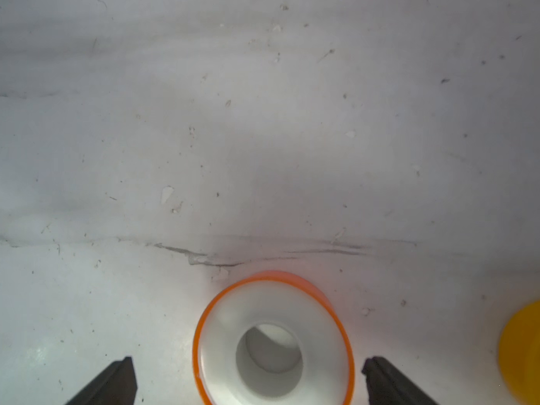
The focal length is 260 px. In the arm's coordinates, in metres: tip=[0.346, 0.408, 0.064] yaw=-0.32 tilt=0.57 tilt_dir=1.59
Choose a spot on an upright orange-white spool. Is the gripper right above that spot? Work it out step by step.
Upright orange-white spool: at (320, 360)
Spot straight below the gripper: (264, 332)
Error right in the picture ≈ 0.028 m
Error up in the picture ≈ -0.004 m
Picture right, in the arm's axes = (cos(yaw), sin(yaw)) = (cos(-0.32), sin(-0.32)) = (0.949, -0.315)
Picture up, in the arm's axes = (-sin(yaw), cos(yaw)) = (0.315, 0.949)
Move = error right · picture right + error up · picture up = 0.028 · (0.949, -0.315) + (-0.004) · (0.315, 0.949) = (0.025, -0.013) m
New position = tip + move = (0.346, 0.408) + (0.025, -0.013) = (0.371, 0.395) m
Length of the move = √(0.025² + (-0.013)²) = 0.028 m
Lined up (within 0.02 m)? 0.028 ≥ 0.02, so no
